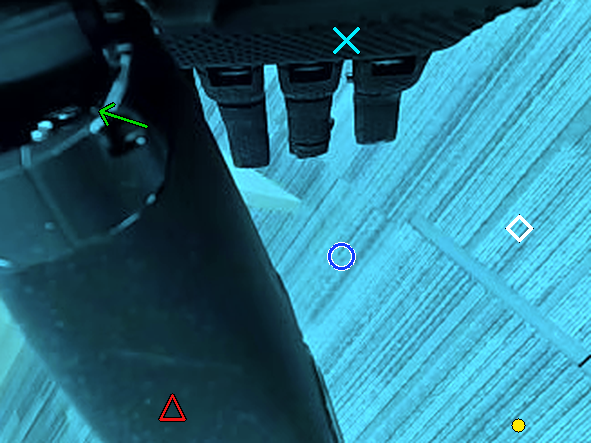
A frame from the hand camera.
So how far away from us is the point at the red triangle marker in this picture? 2.8 inches.
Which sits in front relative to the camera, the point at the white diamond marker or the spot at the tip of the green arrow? The spot at the tip of the green arrow.
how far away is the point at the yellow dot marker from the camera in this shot 23.9 inches.
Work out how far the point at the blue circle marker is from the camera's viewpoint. 29.3 inches.
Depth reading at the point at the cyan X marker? 2.8 inches.
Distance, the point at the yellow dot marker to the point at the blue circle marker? 10.8 inches.
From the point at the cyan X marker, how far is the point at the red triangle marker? 2.1 inches.
